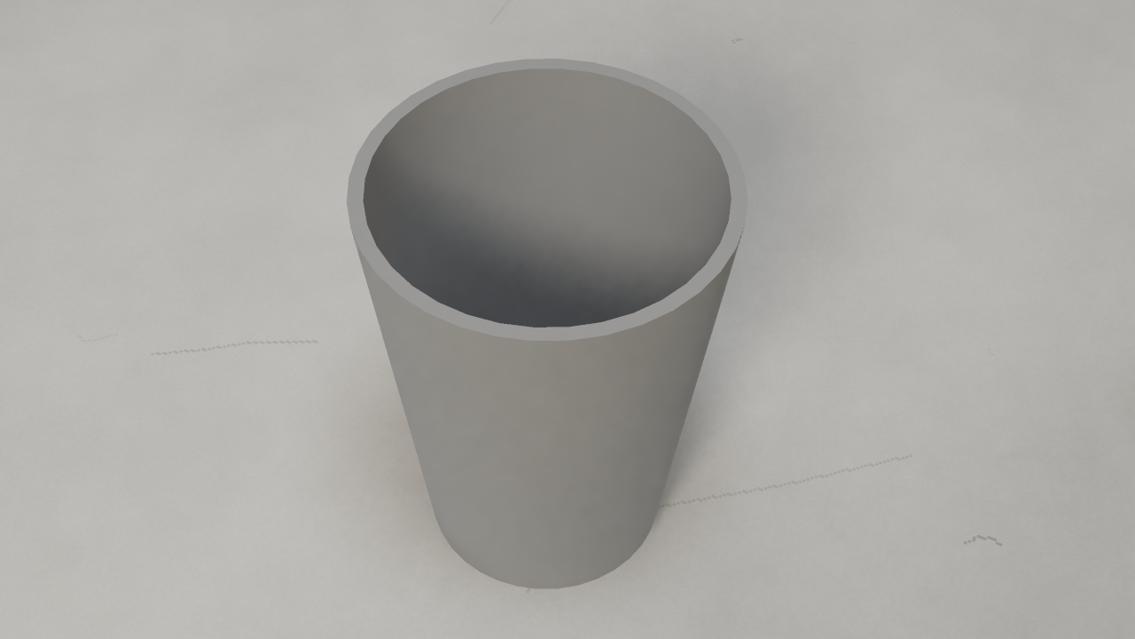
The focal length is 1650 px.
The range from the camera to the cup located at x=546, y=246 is 35.3 cm.
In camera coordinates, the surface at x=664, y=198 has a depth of 33.1 cm.
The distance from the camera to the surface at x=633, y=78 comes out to 32.1 cm.
